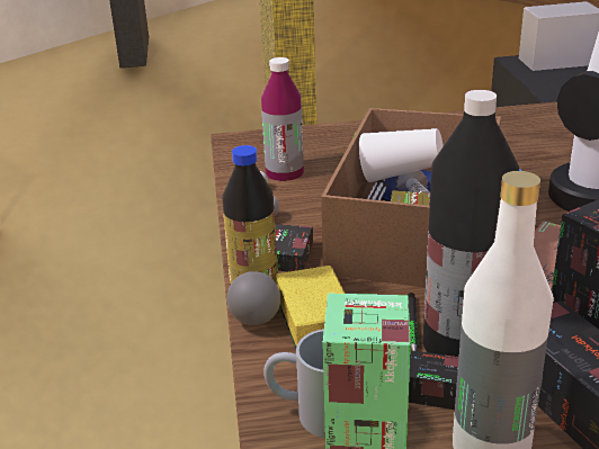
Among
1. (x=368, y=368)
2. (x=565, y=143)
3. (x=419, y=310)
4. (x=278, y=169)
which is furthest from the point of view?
(x=565, y=143)

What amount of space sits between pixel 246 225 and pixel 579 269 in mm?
384

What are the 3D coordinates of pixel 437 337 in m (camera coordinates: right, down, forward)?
(0.156, 0.127, 0.932)

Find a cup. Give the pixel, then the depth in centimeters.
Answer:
(398, 152), 117.9 centimeters

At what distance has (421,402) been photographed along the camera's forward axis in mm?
884

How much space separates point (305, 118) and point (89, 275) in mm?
919

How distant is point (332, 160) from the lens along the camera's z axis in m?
1.412

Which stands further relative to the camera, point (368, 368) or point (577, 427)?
point (577, 427)

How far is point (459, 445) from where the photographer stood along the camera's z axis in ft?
2.666

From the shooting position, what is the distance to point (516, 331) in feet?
2.342

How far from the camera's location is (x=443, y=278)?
890 millimetres

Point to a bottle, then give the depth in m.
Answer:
[462,216], 0.840 m

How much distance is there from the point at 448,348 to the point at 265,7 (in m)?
2.179

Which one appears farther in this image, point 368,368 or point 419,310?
point 419,310

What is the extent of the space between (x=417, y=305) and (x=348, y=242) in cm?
12.0

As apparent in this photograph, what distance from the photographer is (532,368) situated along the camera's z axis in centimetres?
74.1

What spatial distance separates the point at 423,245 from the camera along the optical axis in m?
1.043

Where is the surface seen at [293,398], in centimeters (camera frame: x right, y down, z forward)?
(-0.7, 18.6, 86.7)

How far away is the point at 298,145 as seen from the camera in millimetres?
1334
